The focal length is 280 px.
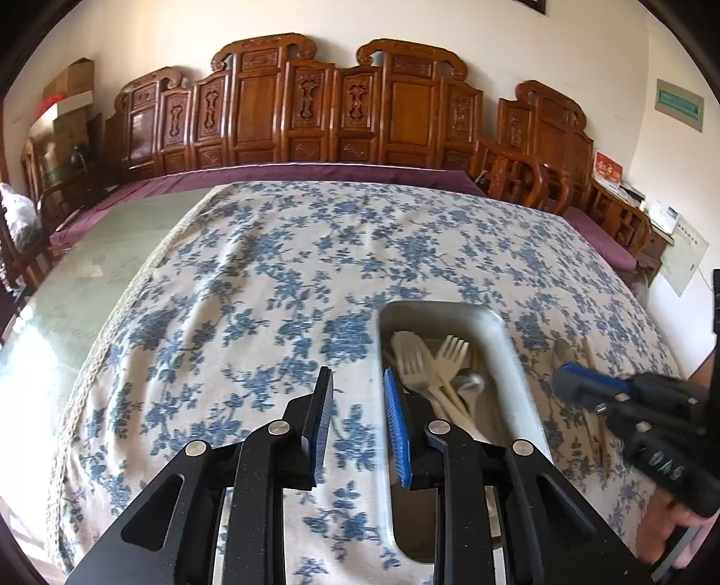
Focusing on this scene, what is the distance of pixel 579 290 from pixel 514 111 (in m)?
1.181

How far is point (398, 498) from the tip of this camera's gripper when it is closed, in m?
0.120

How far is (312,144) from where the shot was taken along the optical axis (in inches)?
42.64

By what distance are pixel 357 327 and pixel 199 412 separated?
0.593 ft

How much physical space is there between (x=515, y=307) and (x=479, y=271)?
79mm

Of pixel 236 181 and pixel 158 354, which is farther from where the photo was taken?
pixel 236 181

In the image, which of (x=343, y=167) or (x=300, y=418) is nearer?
(x=300, y=418)

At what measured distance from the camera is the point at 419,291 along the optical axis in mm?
341

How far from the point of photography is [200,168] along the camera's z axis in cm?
108.8

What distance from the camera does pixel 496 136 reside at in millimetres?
1079

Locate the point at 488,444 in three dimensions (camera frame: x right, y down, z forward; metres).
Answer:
(0.040, 0.043, 0.072)

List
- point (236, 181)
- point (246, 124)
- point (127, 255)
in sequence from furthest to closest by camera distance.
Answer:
1. point (246, 124)
2. point (236, 181)
3. point (127, 255)

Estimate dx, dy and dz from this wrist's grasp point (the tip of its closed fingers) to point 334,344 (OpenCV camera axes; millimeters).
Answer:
(-25, 3, 143)

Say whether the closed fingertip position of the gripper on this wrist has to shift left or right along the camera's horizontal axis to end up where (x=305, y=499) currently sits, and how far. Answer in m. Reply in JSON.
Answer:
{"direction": "left", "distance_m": 0.039}

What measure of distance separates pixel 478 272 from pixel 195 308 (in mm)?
386

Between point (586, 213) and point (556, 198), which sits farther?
point (586, 213)

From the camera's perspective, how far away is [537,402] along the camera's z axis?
23.4 centimetres

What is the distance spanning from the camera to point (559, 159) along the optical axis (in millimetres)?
1069

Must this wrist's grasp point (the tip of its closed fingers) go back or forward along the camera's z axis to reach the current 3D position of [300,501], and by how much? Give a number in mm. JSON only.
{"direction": "forward", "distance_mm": 33}

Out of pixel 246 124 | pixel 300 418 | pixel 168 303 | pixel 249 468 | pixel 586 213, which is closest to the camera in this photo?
pixel 249 468

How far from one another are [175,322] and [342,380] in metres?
0.206

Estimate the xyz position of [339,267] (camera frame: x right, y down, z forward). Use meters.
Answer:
(-0.027, -0.051, 0.358)

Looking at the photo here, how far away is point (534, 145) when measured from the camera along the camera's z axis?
1.047 m

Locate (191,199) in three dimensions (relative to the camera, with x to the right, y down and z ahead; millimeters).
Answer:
(-391, -249, 525)

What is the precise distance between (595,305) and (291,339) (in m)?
0.496

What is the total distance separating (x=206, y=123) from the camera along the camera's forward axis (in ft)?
3.196

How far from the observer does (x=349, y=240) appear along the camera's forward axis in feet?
1.363
